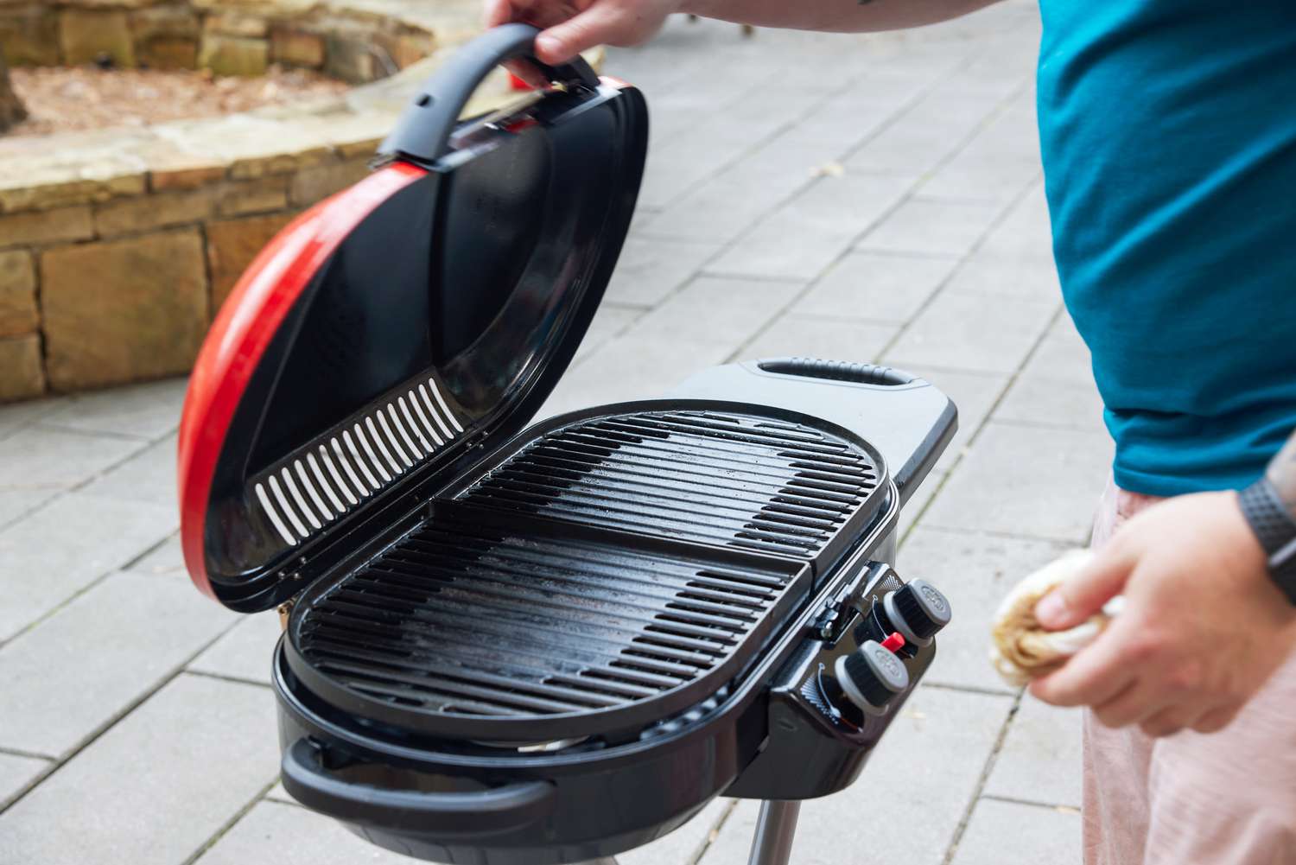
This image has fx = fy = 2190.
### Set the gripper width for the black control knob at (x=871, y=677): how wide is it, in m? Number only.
0.04

